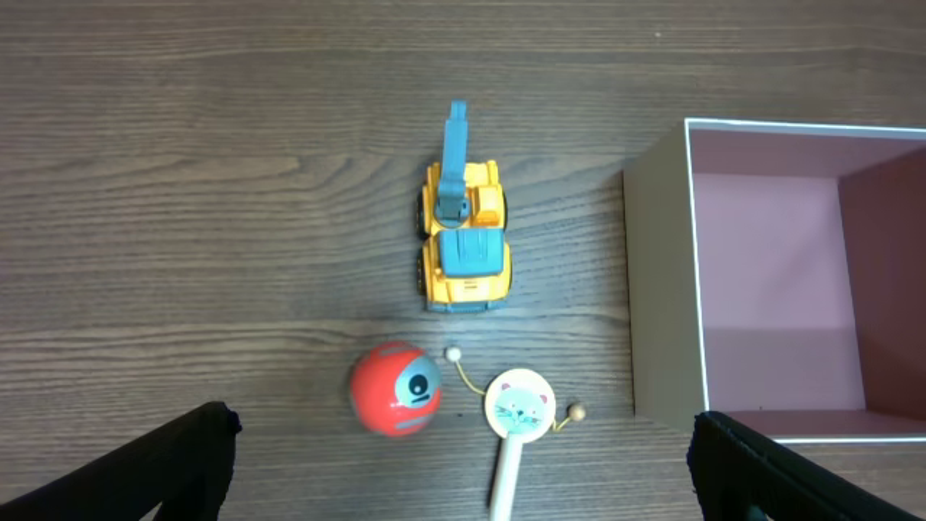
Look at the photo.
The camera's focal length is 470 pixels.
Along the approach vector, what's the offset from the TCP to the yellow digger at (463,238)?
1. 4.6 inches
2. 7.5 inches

2

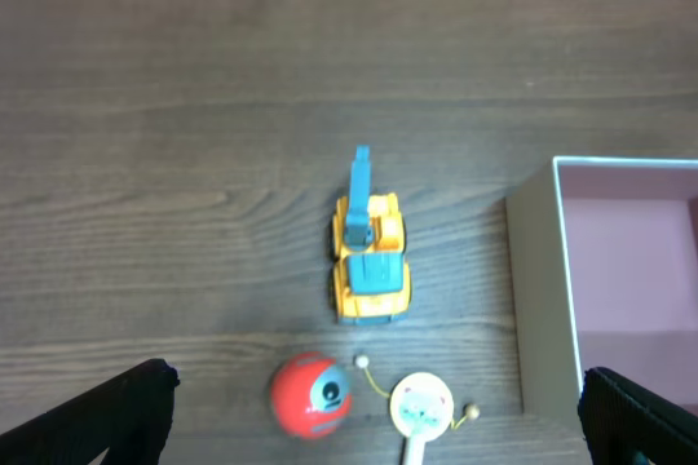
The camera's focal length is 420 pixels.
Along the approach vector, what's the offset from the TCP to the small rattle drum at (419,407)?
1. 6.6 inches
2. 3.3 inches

1

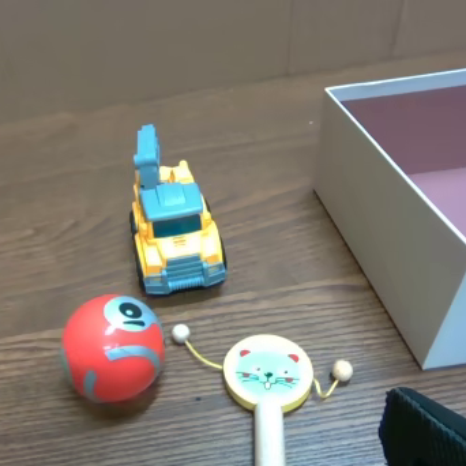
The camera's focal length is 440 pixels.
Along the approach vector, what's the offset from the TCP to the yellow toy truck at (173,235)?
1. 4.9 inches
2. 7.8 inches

2

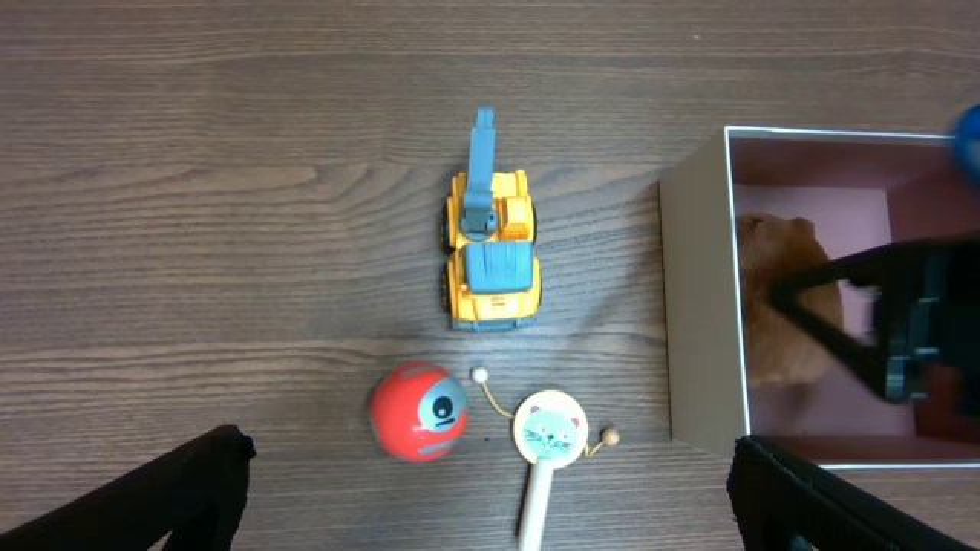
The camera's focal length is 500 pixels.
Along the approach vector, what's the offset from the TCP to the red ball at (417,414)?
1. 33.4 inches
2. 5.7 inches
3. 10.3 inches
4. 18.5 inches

2

